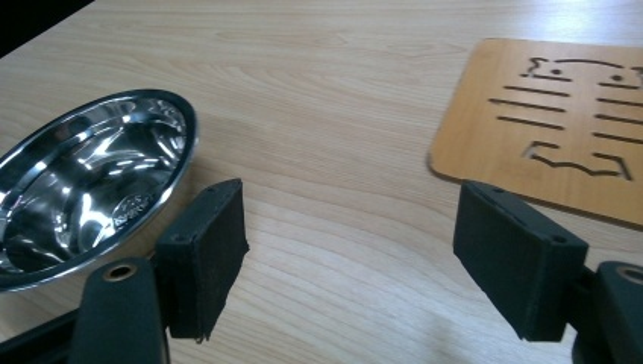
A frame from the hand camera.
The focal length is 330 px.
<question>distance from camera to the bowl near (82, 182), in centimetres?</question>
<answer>22.0 centimetres.</answer>
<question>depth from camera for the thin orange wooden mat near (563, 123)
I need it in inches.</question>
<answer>7.3 inches.</answer>
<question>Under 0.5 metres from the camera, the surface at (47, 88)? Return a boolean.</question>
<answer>True</answer>
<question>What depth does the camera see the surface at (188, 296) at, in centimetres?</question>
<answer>6.7 centimetres.</answer>
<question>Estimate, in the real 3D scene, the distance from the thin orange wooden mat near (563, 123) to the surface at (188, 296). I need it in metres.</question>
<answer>0.211 metres.</answer>
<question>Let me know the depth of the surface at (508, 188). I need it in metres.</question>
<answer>0.169 metres.</answer>
